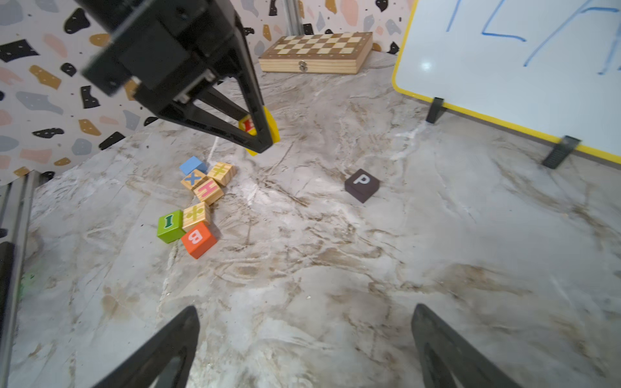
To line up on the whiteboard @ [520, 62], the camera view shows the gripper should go up.
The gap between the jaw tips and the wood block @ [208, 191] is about 25 centimetres.
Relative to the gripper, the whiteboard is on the right.
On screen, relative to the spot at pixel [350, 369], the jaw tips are higher.
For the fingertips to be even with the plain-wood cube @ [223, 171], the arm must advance 23 centimetres.
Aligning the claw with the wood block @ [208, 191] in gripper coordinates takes 14 centimetres to the left and 4 centimetres down.
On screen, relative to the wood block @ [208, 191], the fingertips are lower.
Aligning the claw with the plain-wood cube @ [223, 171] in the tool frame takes 12 centimetres to the left and 3 centimetres down.
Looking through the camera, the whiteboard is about 24 centimetres away.
